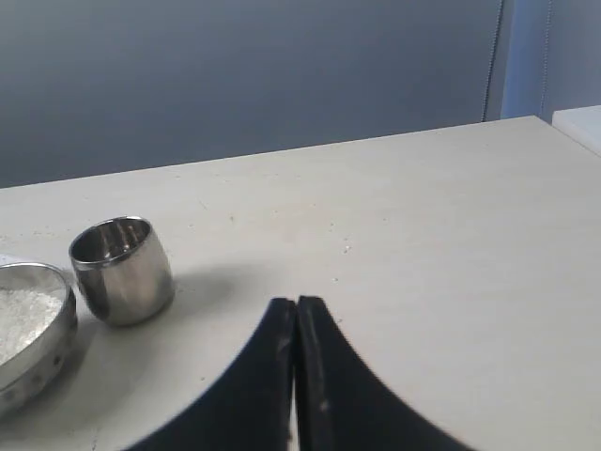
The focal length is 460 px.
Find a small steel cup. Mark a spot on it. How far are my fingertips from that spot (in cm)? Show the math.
Where the fingertips would meet: pixel (297, 329), depth: about 12.0 cm
Small steel cup: pixel (123, 271), depth: about 36.8 cm
Forward = object depth - fingertip depth = 36.8 - 12.0 = 24.8 cm
Right of the fingertips: about -13.9 cm
Down from the fingertips: about 1.9 cm
Straight-line distance = sqrt(forward^2 + right^2 + down^2) = sqrt(24.8^2 + (-13.9)^2 + 1.9^2) = 28.5 cm
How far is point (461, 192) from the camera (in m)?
0.522
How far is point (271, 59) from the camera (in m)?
0.861
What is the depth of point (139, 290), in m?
0.381
